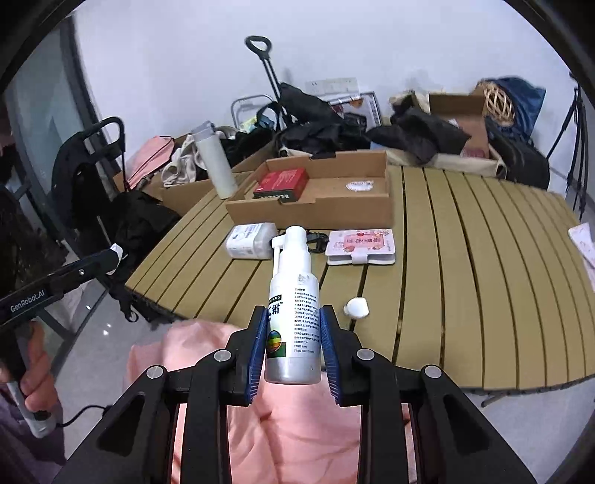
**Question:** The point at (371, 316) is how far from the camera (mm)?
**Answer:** 268 mm

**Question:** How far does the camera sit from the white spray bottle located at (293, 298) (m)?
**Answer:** 0.111 m

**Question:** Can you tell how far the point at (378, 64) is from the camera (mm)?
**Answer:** 711 mm

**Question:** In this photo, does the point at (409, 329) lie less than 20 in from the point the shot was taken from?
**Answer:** yes

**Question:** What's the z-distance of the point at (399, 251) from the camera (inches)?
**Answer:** 13.0 in

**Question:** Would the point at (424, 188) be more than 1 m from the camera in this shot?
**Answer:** no

